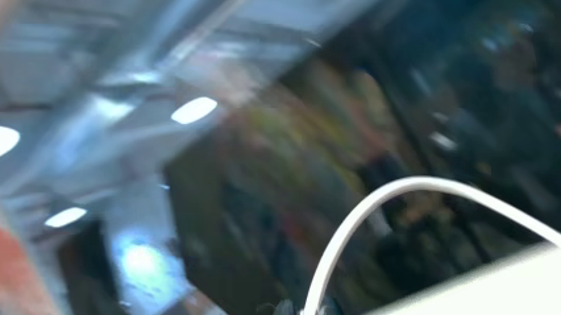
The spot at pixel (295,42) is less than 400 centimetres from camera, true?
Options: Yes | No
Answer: Yes
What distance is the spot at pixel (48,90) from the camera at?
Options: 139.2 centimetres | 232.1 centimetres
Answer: 232.1 centimetres
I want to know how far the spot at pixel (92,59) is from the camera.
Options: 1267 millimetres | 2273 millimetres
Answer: 2273 millimetres
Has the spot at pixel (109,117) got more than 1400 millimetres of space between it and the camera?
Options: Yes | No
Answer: Yes
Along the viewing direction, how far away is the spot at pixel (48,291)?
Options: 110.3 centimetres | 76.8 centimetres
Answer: 110.3 centimetres
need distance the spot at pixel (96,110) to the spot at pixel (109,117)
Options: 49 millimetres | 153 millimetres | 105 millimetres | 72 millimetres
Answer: 105 millimetres
